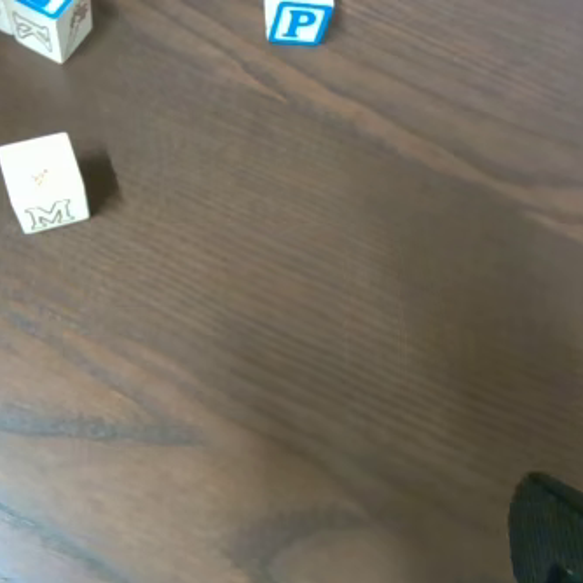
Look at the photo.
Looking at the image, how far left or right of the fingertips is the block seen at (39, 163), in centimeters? 8.0 centimeters left.
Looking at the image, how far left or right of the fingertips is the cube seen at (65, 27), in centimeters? 7.9 centimeters left.
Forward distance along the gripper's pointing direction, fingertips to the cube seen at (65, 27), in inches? 9.2 inches.
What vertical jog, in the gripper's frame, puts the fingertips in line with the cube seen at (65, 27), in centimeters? 8.4 centimeters up.
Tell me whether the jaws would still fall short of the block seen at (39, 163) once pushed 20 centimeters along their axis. Nope.
